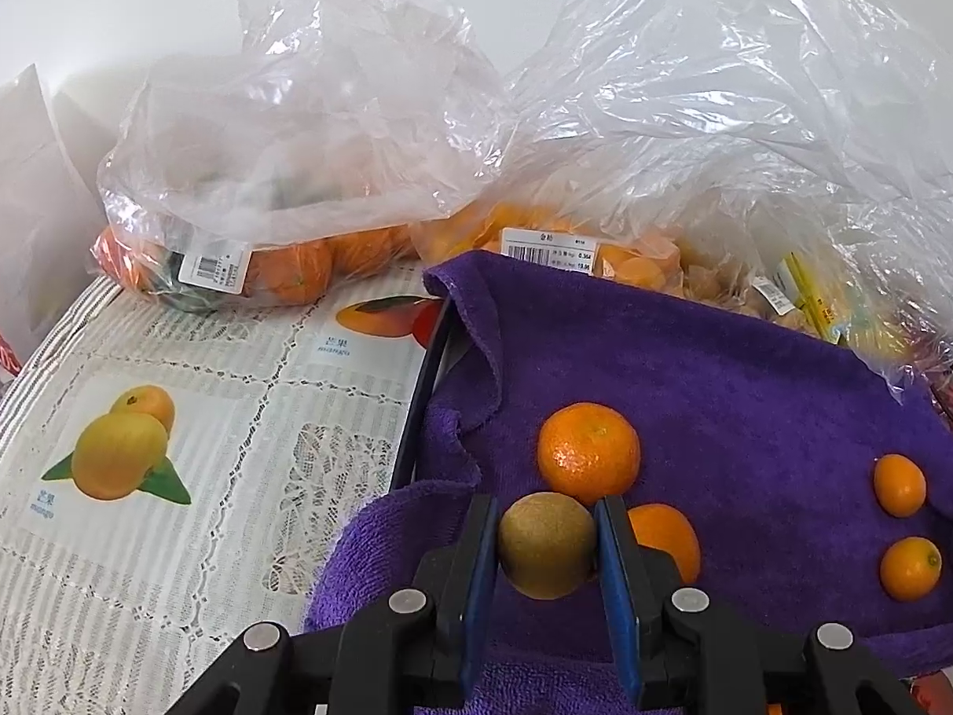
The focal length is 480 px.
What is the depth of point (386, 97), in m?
0.148
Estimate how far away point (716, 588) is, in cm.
17.6
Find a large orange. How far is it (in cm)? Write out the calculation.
Pixel: (586, 445)
Edges: (536, 454), (639, 454)
Size in the image = 639 − 536 = 103 px
Physical size ≈ 4.0 cm
Distance from the camera = focal length × physical size ÷ size in the image = 480 × 4.0 ÷ 103 = 18.6 cm
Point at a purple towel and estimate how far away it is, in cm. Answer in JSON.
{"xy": [765, 427], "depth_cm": 25.7}
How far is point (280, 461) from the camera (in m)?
0.174
